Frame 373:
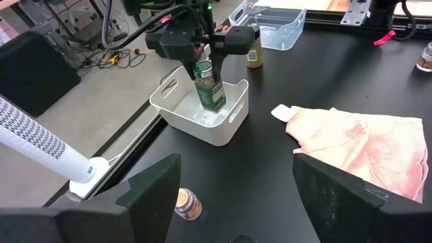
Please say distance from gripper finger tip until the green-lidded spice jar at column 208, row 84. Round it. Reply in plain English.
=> Close to 0.33 m.
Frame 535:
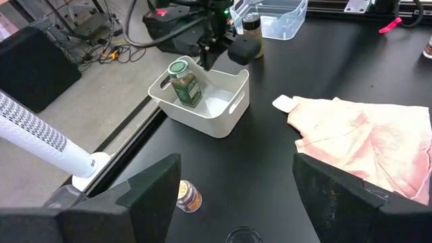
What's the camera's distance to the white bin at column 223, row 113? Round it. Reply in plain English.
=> Looks like 0.39 m.
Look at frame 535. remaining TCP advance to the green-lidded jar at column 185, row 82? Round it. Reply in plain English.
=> 0.37 m or so.
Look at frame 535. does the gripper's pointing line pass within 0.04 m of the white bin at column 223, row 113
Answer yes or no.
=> No.
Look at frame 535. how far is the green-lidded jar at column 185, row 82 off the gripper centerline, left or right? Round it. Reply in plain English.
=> 0.08 m to the left, more or less.
